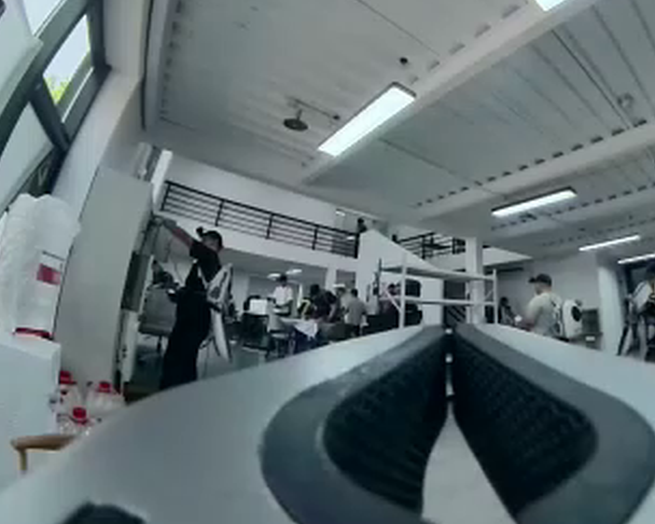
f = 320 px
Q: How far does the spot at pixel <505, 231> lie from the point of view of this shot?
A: I'd estimate 4.6 m.
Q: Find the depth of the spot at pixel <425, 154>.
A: Approximately 3.2 m.
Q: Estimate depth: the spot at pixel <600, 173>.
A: 2.8 m from the camera.
